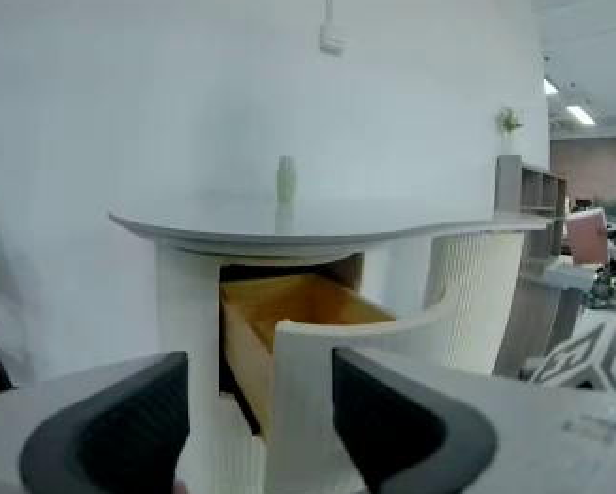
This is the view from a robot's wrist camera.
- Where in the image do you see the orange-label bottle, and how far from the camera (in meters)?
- I can't see the orange-label bottle here.
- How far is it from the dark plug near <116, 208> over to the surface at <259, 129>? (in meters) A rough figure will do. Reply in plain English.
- I can't tell, because I don't see any dark plug.
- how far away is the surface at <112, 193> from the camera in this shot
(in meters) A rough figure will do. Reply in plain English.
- Somewhere near 0.67 m.
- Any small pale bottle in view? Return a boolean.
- true
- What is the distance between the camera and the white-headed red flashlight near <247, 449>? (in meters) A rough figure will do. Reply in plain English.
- This photo doesn't show any white-headed red flashlight.
